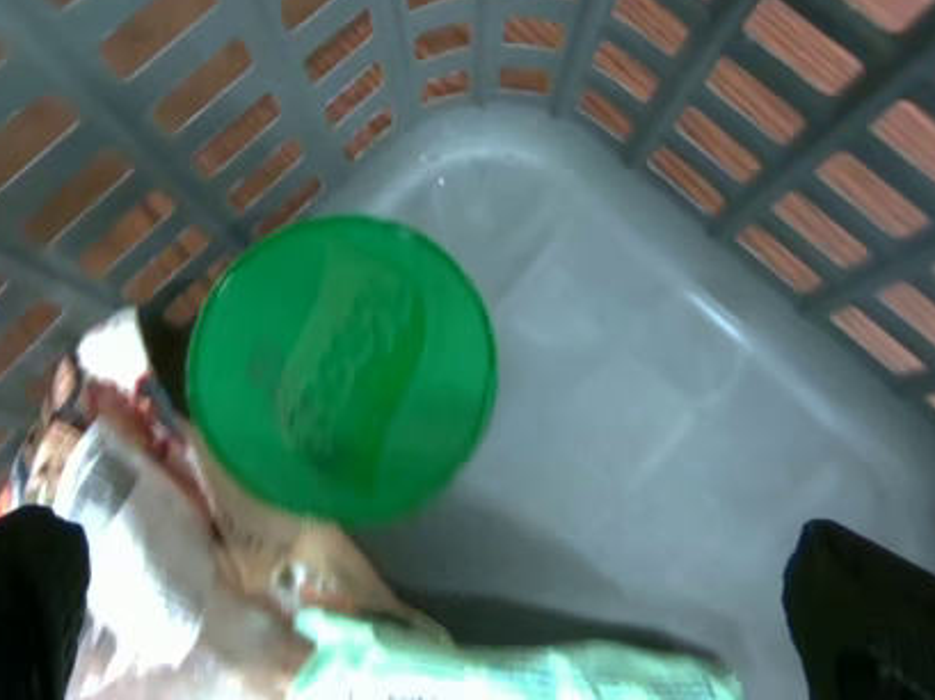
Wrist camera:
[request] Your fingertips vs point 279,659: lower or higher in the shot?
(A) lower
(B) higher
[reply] B
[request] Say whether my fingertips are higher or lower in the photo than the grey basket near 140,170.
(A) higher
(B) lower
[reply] B
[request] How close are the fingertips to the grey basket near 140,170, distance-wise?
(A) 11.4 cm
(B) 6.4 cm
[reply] A
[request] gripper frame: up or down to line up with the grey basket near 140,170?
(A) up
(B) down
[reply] A
